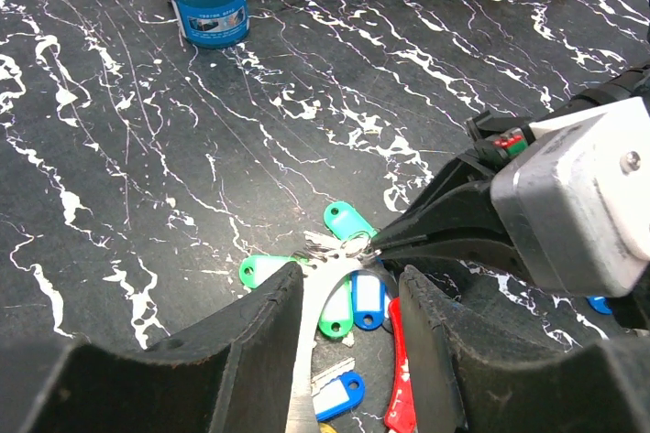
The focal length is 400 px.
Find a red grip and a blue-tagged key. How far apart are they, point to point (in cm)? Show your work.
Red grip: at (399, 416), depth ≈ 22.3 cm
Blue-tagged key: at (337, 398), depth ≈ 22.5 cm
Offset in the image plane ≈ 3.6 cm
Depth offset = 22.5 − 22.3 = 0.2 cm
Total distance = √(offset in the image plane² + depth offset²) = √(3.6² + 0.2²) = 3.6 cm
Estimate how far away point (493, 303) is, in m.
0.27
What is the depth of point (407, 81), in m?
0.37
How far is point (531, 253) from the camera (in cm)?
11.5
